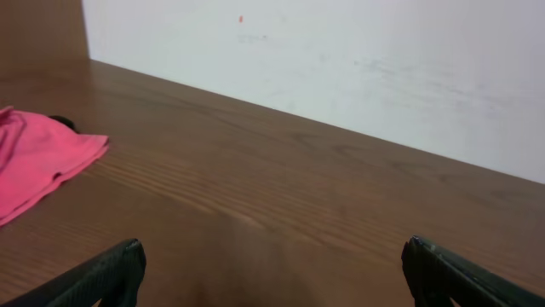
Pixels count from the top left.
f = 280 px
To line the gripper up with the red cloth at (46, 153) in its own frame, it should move 28.0cm left and 7.5cm down.
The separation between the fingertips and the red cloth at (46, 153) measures 37.0cm.
